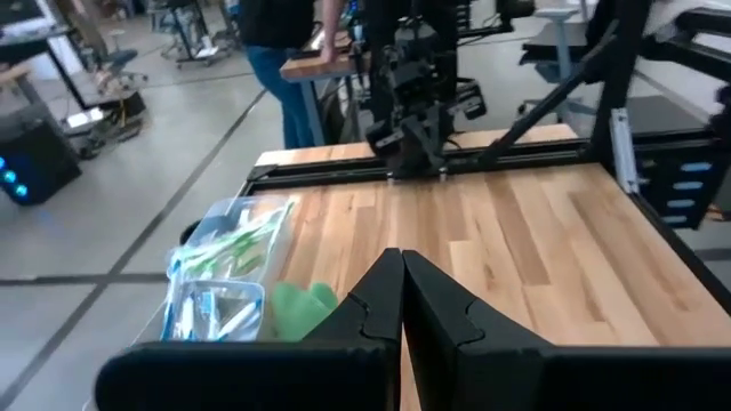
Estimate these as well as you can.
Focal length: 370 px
Question: Has the point at [105, 303] got more than 0.79 meters of space between it and the camera? Write 1 for yes and 0 for no.
Answer: 1

Question: What is the distance between the camera and the point at [568, 55] (metres)?
Answer: 2.16

Question: How far away from the viewer does the point at [356, 209] sit (metres)?
Answer: 0.74

Question: The point at [564, 343]: more than 0.3 meters from the lens or not? Write 1 for yes and 0 for no.
Answer: 1

Question: Say the depth of the point at [72, 263]. Report lengths in metres.
Answer: 2.23

